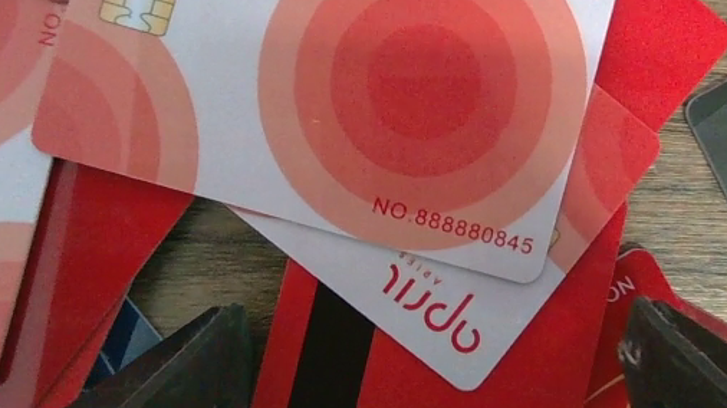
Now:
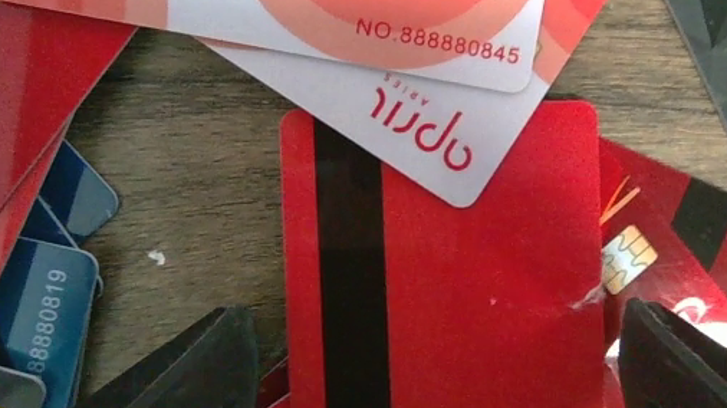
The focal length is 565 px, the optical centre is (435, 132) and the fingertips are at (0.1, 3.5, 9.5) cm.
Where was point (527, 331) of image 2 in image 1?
out of view
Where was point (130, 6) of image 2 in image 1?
[163, 169]
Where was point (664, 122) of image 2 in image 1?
[711, 287]
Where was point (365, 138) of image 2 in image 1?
[374, 312]
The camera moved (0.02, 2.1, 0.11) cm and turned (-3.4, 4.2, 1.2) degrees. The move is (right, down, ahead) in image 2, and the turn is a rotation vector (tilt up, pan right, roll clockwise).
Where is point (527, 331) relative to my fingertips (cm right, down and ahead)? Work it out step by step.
Match in image 1: out of view, so can't triangulate
Depth by eye: about 9.9 cm
Right of the camera = (x - centre x) * depth / focal length = (527 - 435) * 9.9 / 565 = 1.6 cm
Down from the camera = (y - centre y) * depth / focal length = (331 - 132) * 9.9 / 565 = 3.5 cm
From the fingertips = (right, down, depth) - fingertips = (1.6, 3.5, 9.9) - (0.1, 3.5, 9.5) = (1.5, 0.0, 0.4) cm
Between the fingers? yes
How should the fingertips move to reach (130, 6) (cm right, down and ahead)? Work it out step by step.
Match in image 1: (163, 169)
Lens distortion: small
Without the rotation = (163, 169) rotated by (3.4, -4.2, -1.2) degrees = (111, 143)
Shift in y = 143 - 6 = 137 px
Pixels from centre = 143 - 132 = 11 px
Depth = (focal length * move down - pixels from centre * move ahead) / shift = (565 * 2.1 - 11 * 0.11) / 137 = (1186.5 - 1.21) / 137 = 1185.29 / 137 = 8.7 cm
Right of the camera = (x - centre x) * depth / focal length = (130 - 435) * 8.7 / 565 = -4.7 cm
Down from the camera = (y - centre y) * depth / focal length = (6 - 132) * 8.7 / 565 = -1.9 cm
From the fingertips = (right, down, depth) - fingertips = (-4.7, -1.9, 8.7) - (0.1, 3.5, 9.5) = (-4.8, -5.4, -0.8) cm
Between the fingers? no
